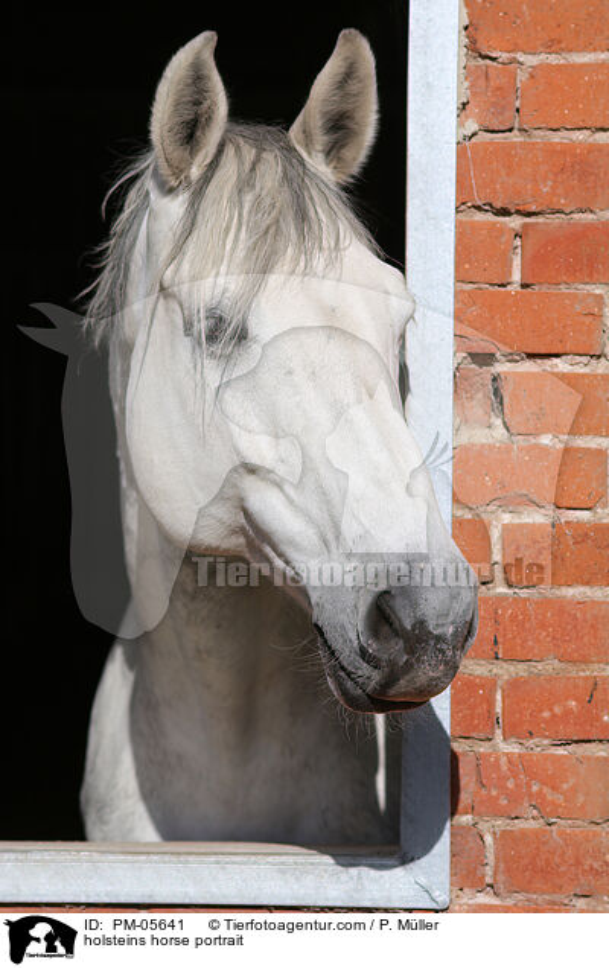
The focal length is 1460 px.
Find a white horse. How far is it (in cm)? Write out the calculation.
Position in the image: (265, 481)
Opposite edges: (210, 37), (271, 840)
Size in the image = sqrt((271 - 210)^2 + (840 - 37)^2) = 805 px
Real size ≈ 97.0 cm
Distance = focal length * real size / size in the image = 1460 * 97.0 / 805 = 175.9 cm
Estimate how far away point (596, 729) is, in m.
1.905
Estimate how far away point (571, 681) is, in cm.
191.0
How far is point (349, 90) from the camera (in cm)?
186.0
